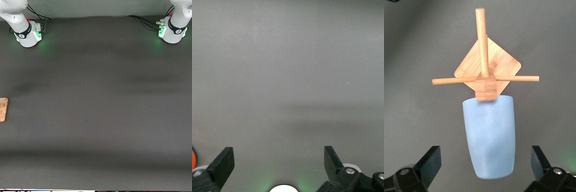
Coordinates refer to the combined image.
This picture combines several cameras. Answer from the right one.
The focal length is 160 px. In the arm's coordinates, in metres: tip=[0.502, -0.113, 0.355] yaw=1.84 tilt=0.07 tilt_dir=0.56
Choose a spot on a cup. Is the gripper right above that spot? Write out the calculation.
Cup: at (489, 135)
Where the gripper would land: (483, 136)
Gap right in the picture ≈ 0.008 m
Gap up in the picture ≈ 0.001 m
Picture right, in the arm's axes = (cos(yaw), sin(yaw)) = (cos(1.84), sin(1.84)) = (-0.266, 0.964)
Picture up, in the arm's axes = (-sin(yaw), cos(yaw)) = (-0.964, -0.266)
Move = gap right * picture right + gap up * picture up = 0.008 * (-0.266, 0.964) + 0.001 * (-0.964, -0.266) = (-0.003, 0.007) m
Target = tip + move = (0.502, -0.113) + (-0.003, 0.007) = (0.499, -0.106) m
Distance to move = sqrt((-0.003)^2 + 0.007^2) = 0.008 m
Lined up (within 0.02 m)? 0.008 < 0.02, so yes
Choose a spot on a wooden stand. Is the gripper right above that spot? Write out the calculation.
Wooden stand: at (499, 60)
Where the gripper would land: (483, 136)
Gap right in the picture ≈ 0.046 m
Gap up in the picture ≈ 0.113 m
Picture right, in the arm's axes = (cos(yaw), sin(yaw)) = (cos(1.84), sin(1.84)) = (-0.266, 0.964)
Picture up, in the arm's axes = (-sin(yaw), cos(yaw)) = (-0.964, -0.266)
Move = gap right * picture right + gap up * picture up = 0.046 * (-0.266, 0.964) + 0.113 * (-0.964, -0.266) = (-0.121, 0.014) m
Target = tip + move = (0.502, -0.113) + (-0.121, 0.014) = (0.381, -0.099) m
Distance to move = sqrt((-0.121)^2 + 0.014^2) = 0.122 m
Lined up (within 0.02 m)? 0.122 >= 0.02, so no
